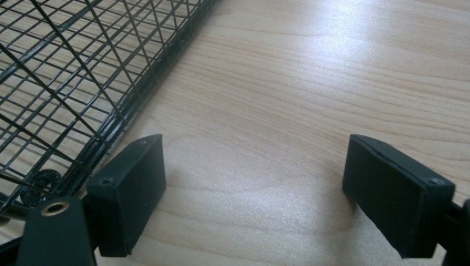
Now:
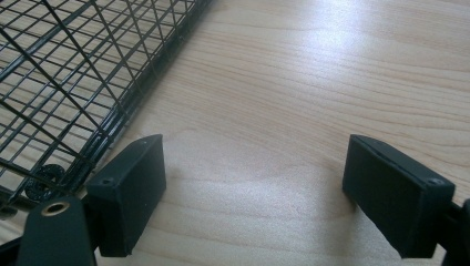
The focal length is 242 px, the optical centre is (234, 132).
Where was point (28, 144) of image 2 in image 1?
[25, 148]
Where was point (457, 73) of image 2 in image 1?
[465, 84]
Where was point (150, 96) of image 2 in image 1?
[149, 101]
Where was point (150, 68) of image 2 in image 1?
[150, 72]
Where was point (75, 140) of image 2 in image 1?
[73, 144]
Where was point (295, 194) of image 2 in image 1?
[294, 206]
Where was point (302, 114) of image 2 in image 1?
[303, 123]
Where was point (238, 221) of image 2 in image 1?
[235, 232]
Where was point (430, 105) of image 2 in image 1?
[436, 117]
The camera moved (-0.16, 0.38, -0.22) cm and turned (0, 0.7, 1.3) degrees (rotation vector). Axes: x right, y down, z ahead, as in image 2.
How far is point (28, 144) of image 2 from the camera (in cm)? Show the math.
In image 1: (25, 148)
Lens distortion: small
With the camera's turn undone = (25, 148) rotated by (0, -0.7, -1.3) degrees = (20, 153)
Parallax in y = 153 - 144 = 9 px, too small to triangulate
Depth ≈ 11.2 cm
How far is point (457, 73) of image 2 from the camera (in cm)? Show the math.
In image 1: (465, 84)
Lens distortion: small
With the camera's turn undone = (465, 84) rotated by (0, -0.7, -1.3) degrees = (458, 79)
Parallax in y = 79 - 73 = 6 px, too small to triangulate
Depth ≈ 13.3 cm
